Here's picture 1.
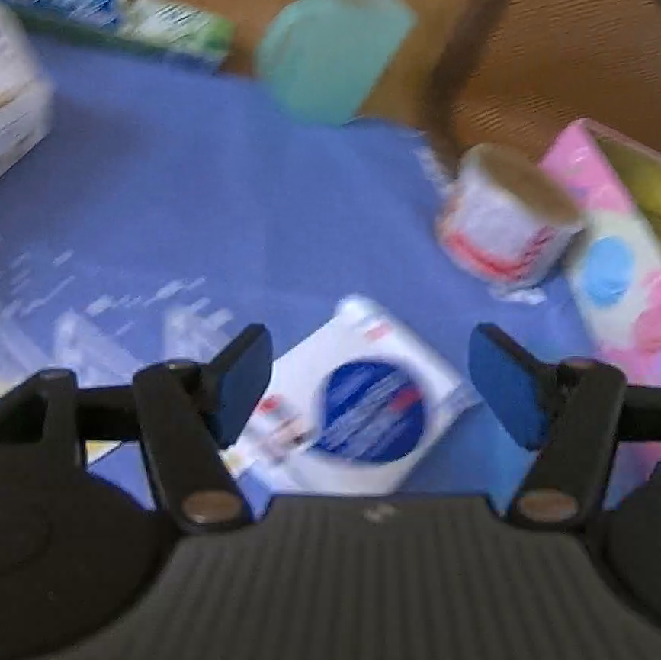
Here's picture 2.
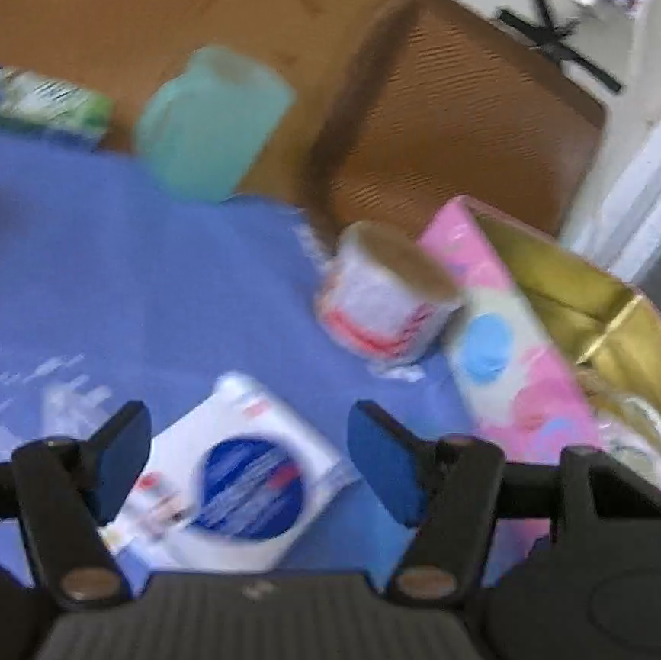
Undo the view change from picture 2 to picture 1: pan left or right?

right

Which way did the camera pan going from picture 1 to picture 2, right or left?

right

